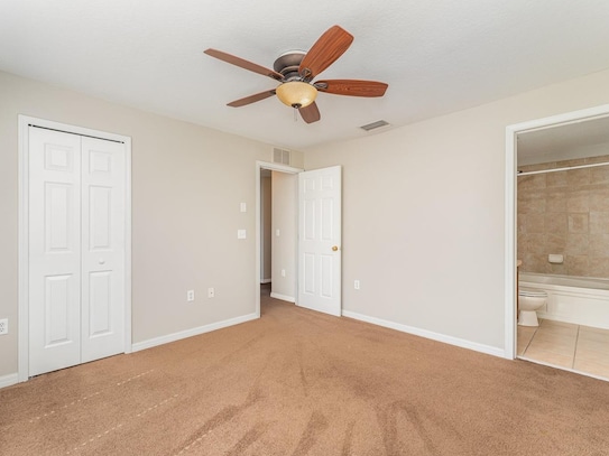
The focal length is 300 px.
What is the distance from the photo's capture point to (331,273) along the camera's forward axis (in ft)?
14.0

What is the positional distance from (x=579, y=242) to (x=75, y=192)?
6544 millimetres

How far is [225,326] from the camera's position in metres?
3.69

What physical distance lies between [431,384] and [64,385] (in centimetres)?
283

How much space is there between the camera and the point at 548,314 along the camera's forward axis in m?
3.97

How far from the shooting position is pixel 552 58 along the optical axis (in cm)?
217

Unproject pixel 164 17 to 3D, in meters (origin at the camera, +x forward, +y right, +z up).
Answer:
(1.70, -0.80, 1.20)

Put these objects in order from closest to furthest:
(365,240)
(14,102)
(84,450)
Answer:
(84,450) < (14,102) < (365,240)

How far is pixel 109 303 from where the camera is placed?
2.83 m

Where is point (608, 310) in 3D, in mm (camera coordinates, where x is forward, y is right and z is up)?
(3538, 3556, -973)

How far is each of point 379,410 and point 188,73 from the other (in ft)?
9.19

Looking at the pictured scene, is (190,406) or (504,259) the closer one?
(190,406)

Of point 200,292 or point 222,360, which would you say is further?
point 200,292

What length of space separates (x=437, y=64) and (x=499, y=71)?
1.75 feet

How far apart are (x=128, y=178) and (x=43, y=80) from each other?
3.16ft

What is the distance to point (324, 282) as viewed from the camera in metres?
4.33

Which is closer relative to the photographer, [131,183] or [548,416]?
[548,416]

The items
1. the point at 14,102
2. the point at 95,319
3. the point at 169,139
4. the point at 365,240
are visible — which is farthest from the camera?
the point at 365,240

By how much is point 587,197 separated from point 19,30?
6.59 metres

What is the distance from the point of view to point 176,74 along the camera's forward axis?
233 cm

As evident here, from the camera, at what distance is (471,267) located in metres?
3.05

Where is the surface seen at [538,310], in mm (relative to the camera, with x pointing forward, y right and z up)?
(4041, 3141, -1114)

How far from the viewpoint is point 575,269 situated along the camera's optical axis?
15.2 feet
